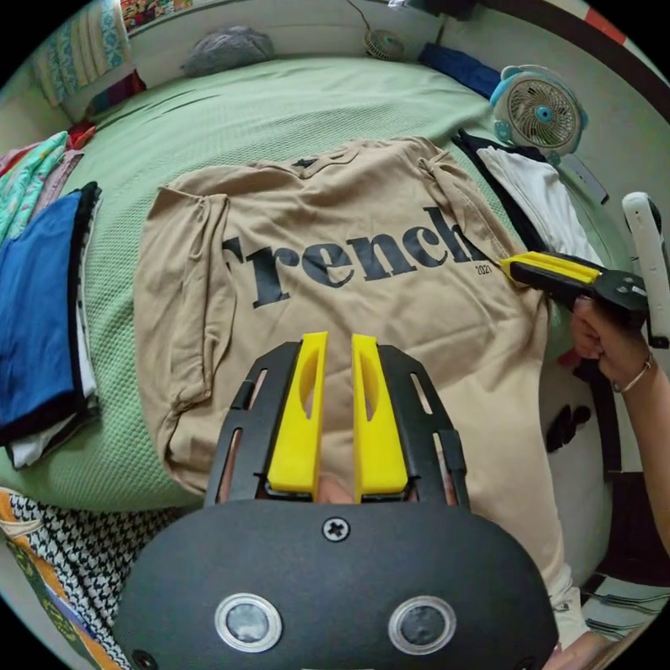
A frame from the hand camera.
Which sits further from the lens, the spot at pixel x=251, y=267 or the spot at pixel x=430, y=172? The spot at pixel x=430, y=172 is further away.
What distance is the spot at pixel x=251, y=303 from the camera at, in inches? 9.2 in, roughly.
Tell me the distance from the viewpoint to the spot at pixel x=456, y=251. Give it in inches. Roughly 10.8 in from the viewpoint.
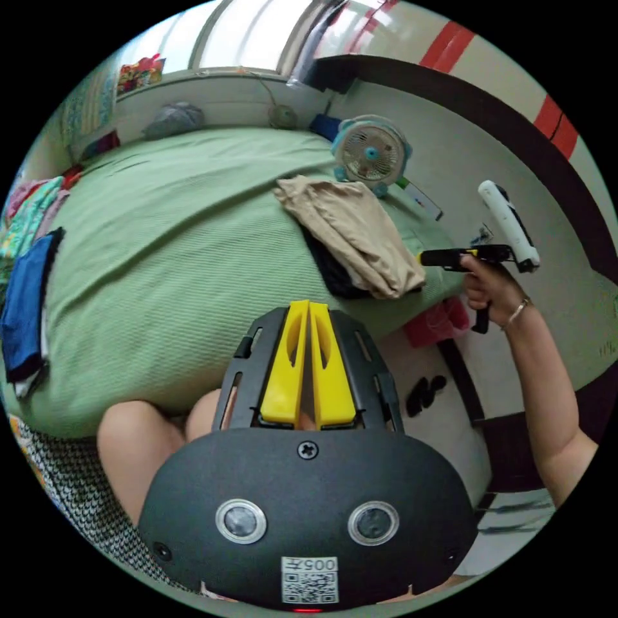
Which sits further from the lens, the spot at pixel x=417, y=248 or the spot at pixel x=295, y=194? The spot at pixel x=417, y=248 is further away.
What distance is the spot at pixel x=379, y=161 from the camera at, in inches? 21.0 in, roughly.
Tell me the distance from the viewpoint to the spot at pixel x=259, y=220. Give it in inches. Roughly 14.1 in from the viewpoint.
